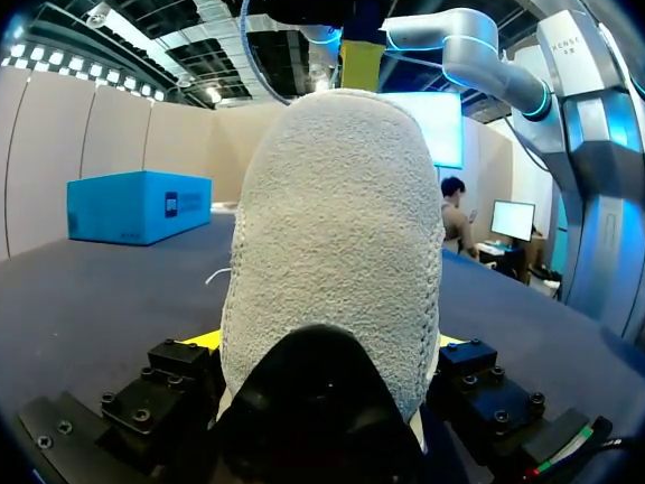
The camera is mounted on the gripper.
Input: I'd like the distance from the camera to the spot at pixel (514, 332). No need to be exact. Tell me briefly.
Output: Depth: 0.15 meters.
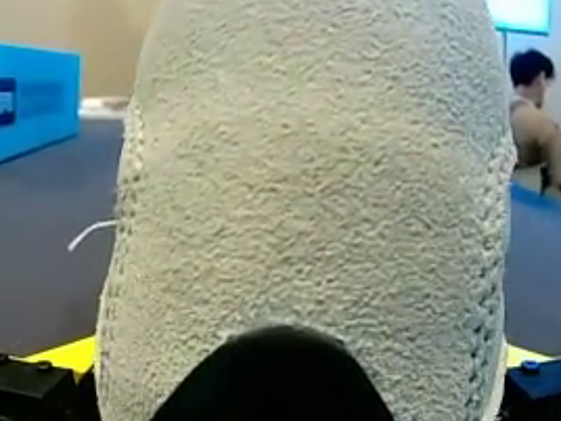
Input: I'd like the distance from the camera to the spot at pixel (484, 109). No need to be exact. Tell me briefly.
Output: Depth: 0.06 meters.
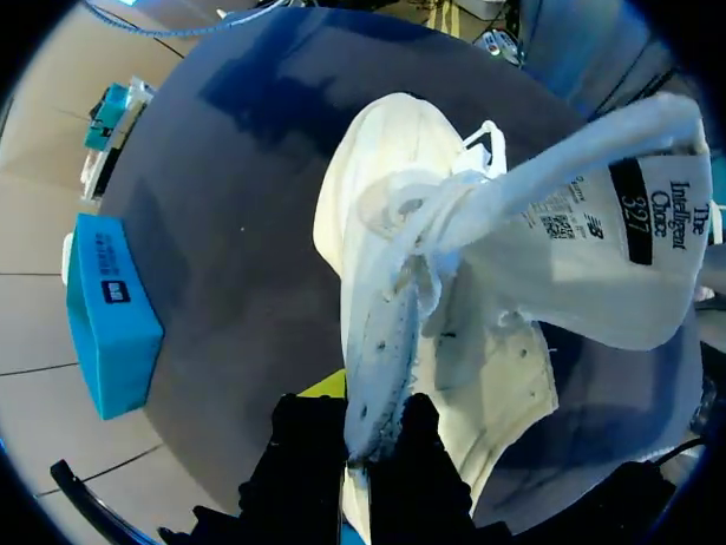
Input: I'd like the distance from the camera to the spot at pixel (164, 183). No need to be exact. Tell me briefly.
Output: Depth: 0.33 meters.
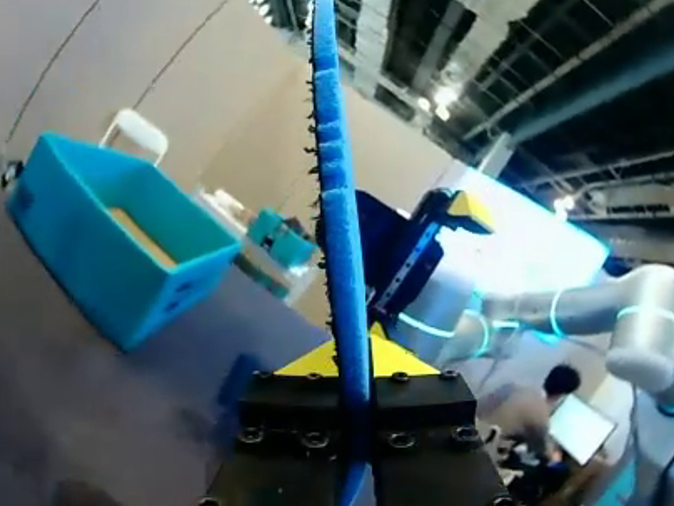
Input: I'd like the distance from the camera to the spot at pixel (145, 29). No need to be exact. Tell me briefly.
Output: Depth: 1.58 meters.
